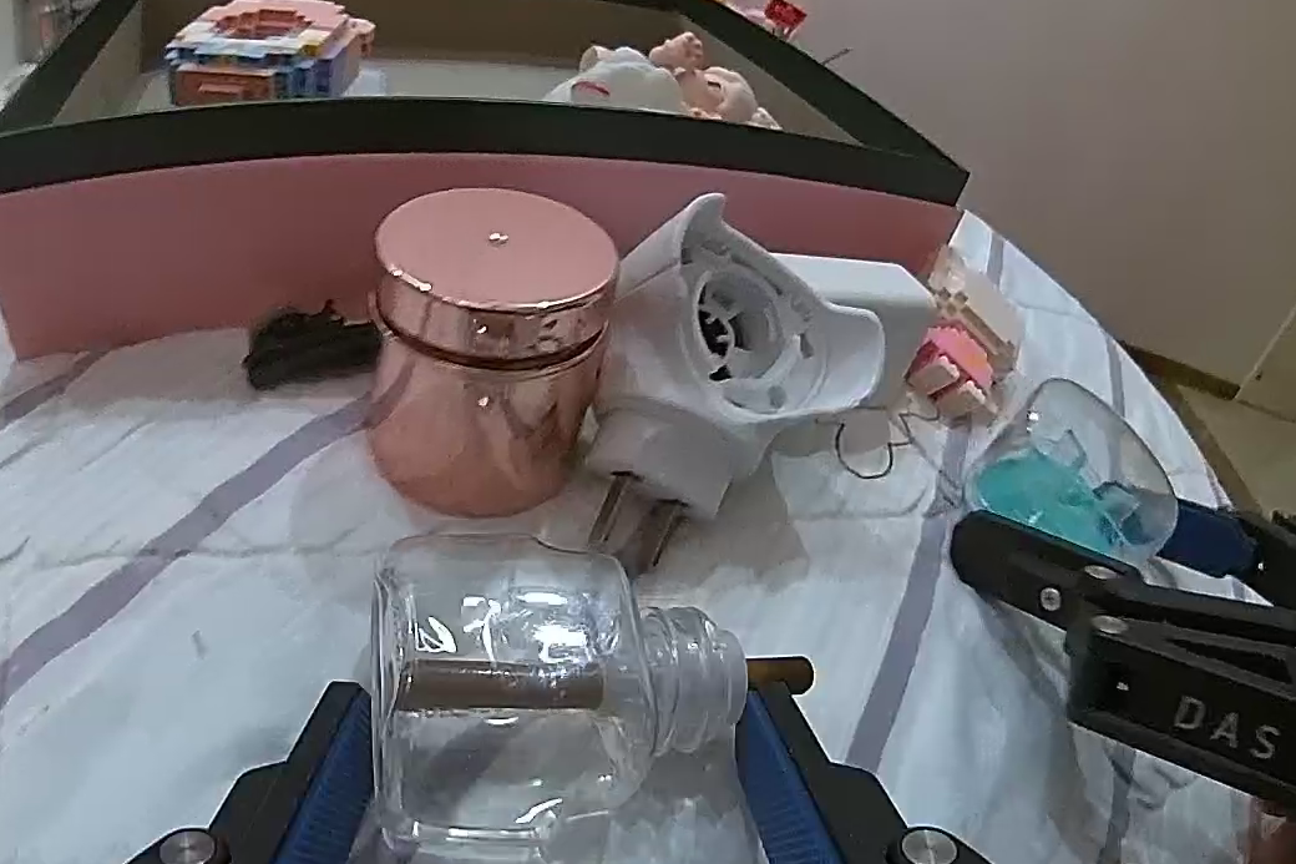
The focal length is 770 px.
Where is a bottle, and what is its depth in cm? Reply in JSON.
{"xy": [530, 696], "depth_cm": 11.1}
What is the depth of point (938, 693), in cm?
14.1
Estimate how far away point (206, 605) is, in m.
0.124
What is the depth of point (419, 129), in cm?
15.4
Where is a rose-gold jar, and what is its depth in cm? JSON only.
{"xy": [495, 291], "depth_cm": 12.4}
